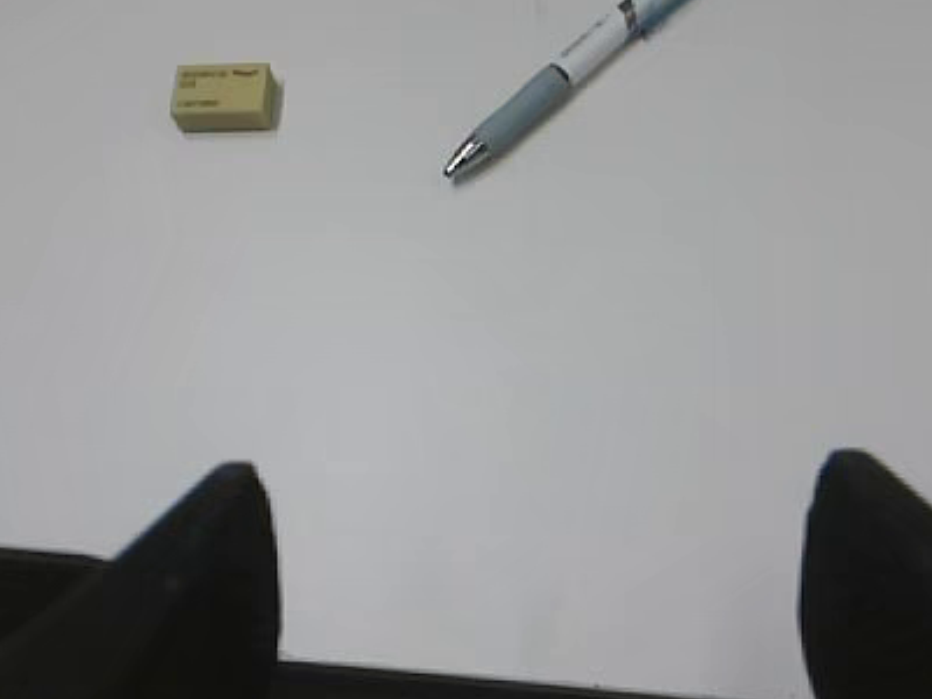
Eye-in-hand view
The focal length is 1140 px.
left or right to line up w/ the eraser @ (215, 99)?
left
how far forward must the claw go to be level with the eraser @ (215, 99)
around 11.2 inches
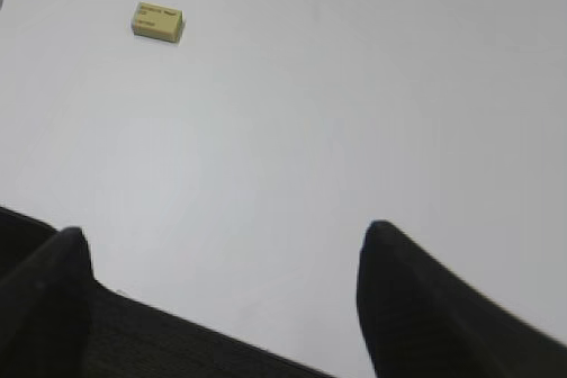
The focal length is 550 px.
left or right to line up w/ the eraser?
left
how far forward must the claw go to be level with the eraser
around 11.4 inches
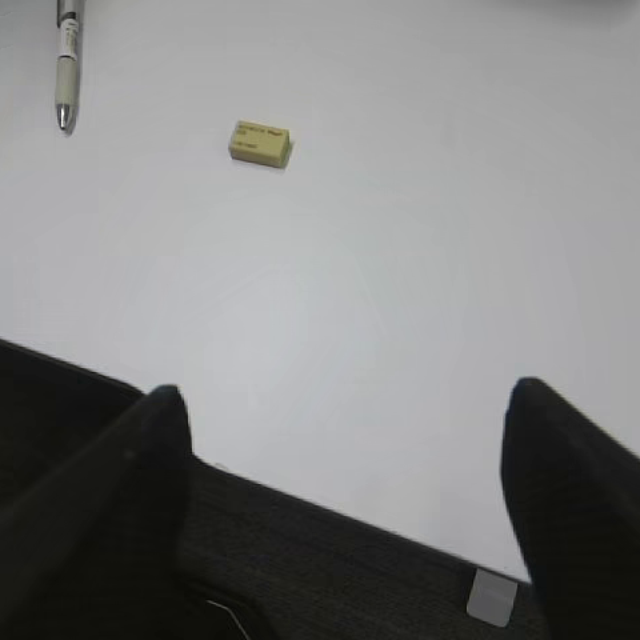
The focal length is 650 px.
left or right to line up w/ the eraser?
left
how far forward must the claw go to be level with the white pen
around 12.9 inches
